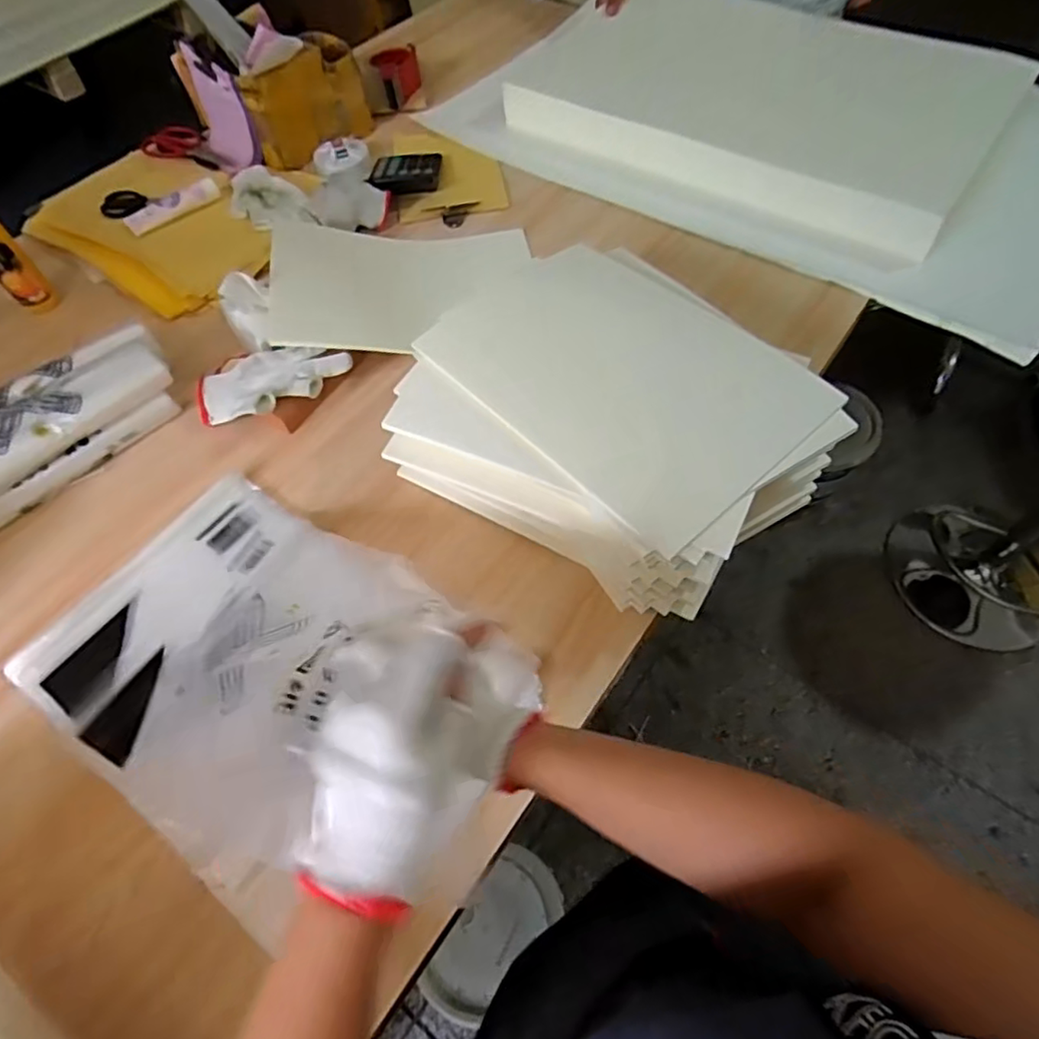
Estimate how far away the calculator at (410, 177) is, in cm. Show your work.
Edge pixels: (368, 179), (441, 174)
Real span ≈ 12.3 cm
Apparent span = √((441 - 368)² + (179 - 174)²) = 73 px
Focal length ≈ 610 px
Distance = focal length · real span / apparent span = 610 · 12.3 / 73 = 102.8 cm
